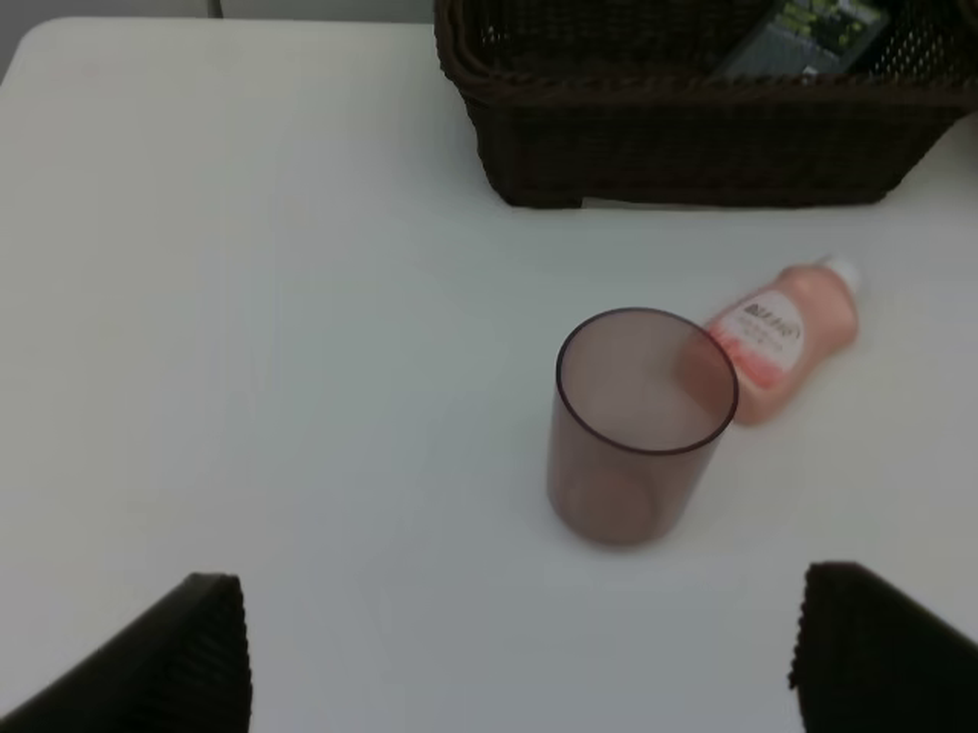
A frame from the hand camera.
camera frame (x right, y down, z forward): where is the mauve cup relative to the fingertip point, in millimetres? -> (58, -26, 256)
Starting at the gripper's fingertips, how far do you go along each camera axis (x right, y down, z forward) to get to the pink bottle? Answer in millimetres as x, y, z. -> (140, -55, 318)
